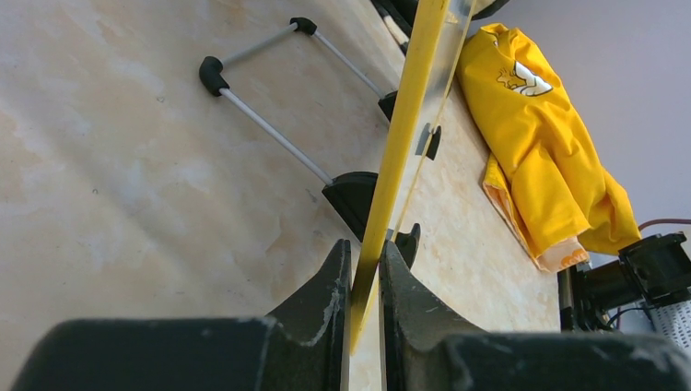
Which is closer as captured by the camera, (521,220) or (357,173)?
(357,173)

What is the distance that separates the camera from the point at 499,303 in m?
0.368

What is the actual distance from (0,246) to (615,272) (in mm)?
644

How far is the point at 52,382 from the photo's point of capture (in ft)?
0.104

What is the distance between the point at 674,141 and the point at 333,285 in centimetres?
89.3

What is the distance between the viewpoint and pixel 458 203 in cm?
41.3

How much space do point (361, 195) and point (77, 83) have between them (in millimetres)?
151

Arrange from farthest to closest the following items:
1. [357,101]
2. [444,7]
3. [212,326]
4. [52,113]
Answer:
[357,101]
[52,113]
[444,7]
[212,326]

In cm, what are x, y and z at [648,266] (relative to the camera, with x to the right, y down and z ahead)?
(39.9, 9.4, 49.8)

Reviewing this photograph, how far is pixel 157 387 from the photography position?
1.23 inches

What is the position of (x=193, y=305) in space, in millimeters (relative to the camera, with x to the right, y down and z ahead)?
(-62, 45, 165)

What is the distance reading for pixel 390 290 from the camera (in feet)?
0.326

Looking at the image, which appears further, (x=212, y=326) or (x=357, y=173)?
(x=357, y=173)

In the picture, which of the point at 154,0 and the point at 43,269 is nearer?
the point at 43,269

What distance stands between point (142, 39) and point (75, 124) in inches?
2.80

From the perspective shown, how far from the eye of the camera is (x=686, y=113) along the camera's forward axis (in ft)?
2.281

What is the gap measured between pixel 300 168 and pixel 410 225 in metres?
0.110

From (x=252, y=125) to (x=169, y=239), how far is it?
3.77 inches

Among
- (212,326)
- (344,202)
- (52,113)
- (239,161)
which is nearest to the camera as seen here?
(212,326)

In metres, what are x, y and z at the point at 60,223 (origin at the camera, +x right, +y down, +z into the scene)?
(-0.102, 0.010, 0.146)

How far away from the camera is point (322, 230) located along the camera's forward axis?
0.796 feet

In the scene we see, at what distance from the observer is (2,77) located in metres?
0.157

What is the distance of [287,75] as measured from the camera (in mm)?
298
